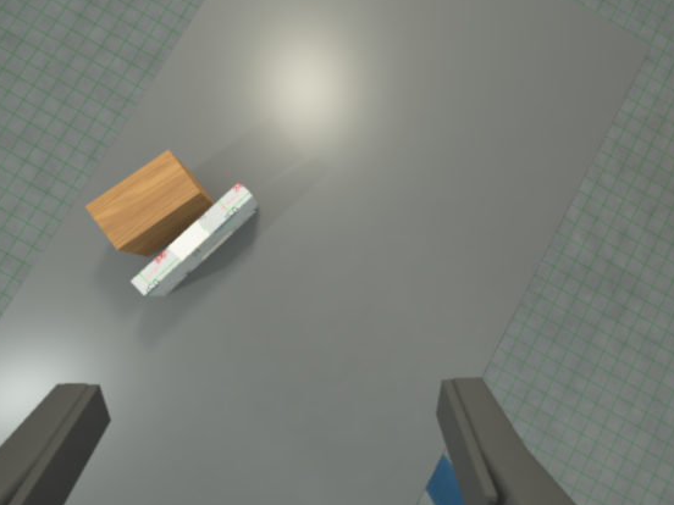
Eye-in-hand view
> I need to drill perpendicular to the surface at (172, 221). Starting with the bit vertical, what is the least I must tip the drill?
90°
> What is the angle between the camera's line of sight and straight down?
7°
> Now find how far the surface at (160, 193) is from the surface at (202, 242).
6.2 cm
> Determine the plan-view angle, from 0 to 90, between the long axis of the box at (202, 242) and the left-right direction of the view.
44°
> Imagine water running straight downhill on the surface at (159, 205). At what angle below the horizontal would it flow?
0°
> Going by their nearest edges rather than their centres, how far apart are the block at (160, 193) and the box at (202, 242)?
1.4 cm
